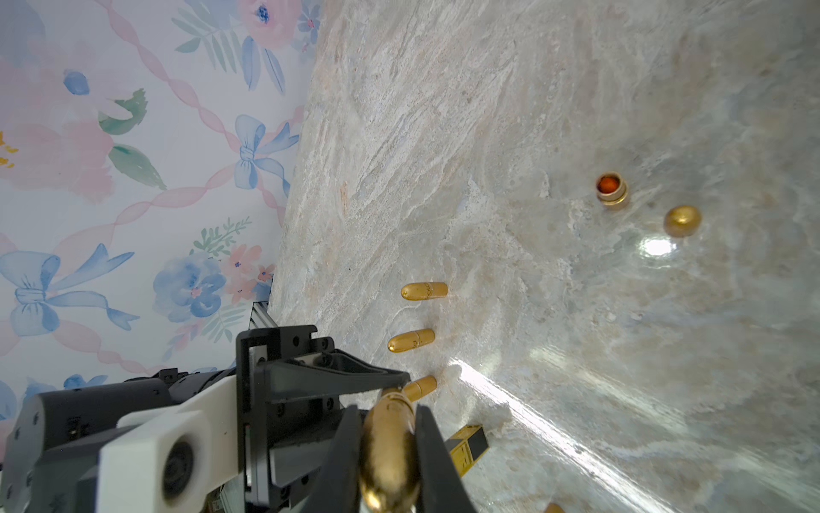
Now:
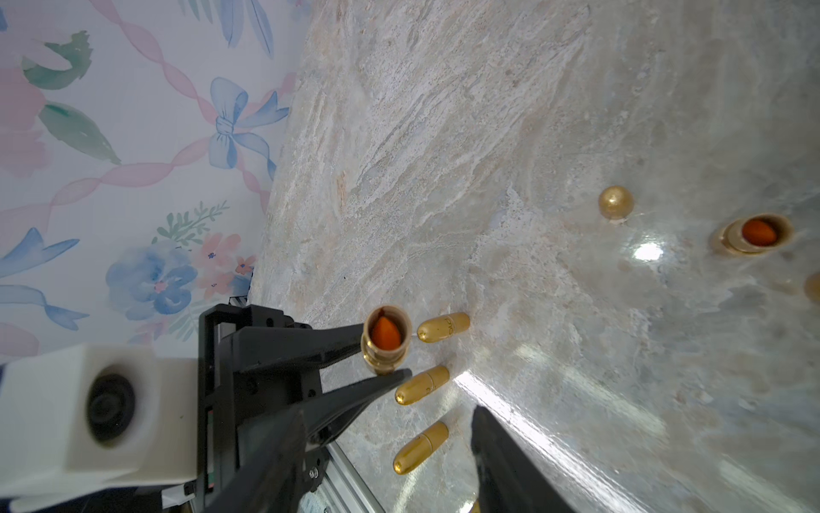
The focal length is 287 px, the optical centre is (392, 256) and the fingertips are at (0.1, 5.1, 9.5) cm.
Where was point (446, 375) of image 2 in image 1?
[432, 335]
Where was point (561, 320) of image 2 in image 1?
[512, 276]
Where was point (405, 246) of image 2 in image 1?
[396, 235]
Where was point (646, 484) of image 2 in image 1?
[578, 392]
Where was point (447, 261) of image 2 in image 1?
[428, 243]
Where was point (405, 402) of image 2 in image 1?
[395, 350]
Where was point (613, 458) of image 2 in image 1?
[555, 376]
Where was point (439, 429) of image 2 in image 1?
[428, 380]
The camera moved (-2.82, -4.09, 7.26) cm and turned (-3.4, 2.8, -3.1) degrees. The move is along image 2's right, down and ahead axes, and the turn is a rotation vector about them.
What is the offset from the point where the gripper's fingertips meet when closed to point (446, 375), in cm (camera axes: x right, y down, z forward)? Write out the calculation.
Same point in image 1: (432, 335)
Lens distortion: small
Without the rotation = (432, 335) rotated by (3.4, -2.8, 3.1) degrees = (414, 318)
Parallax in y = 318 - 375 = -57 px
Pixels from centre = 318 - 256 = 62 px
Depth = (focal length × move down - pixels from centre × move ahead) / parallax = (287 × (-4.09) - 62 × 7.26) / (-57) = (-1173.83 - 450.12) / (-57) = -1623.95 / (-57) = 28.5 cm
Right of the camera ≈ 5.4 cm
Down from the camera ≈ 11.0 cm
From the fingertips = (right, down, depth) - fingertips = (5.4, 11.0, 28.5) - (0.1, 5.1, 9.5) = (5.3, 5.9, 19.0) cm
Would the fingertips close on that exact spot? no
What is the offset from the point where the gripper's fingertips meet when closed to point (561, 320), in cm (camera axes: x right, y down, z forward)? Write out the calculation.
Same point in image 1: (512, 276)
Lens distortion: small
Without the rotation = (512, 276) rotated by (3.4, -2.8, 3.1) degrees = (495, 265)
Parallax in x = 495 - 561 = -66 px
Pixels from centre = 495 - 392 = 103 px
Depth = (focal length × move right - pixels from centre × move ahead) / parallax = (287 × (-2.82) - 103 × 7.26) / (-66) = (-809.34 - 747.78) / (-66) = -1557.12 / (-66) = 23.6 cm
Right of the camera ≈ 14.0 cm
Down from the camera ≈ 4.9 cm
From the fingertips = (right, down, depth) - fingertips = (14.0, 4.9, 23.6) - (0.1, 5.1, 9.5) = (13.9, -0.2, 14.1) cm
Would the fingertips close on that exact spot? no
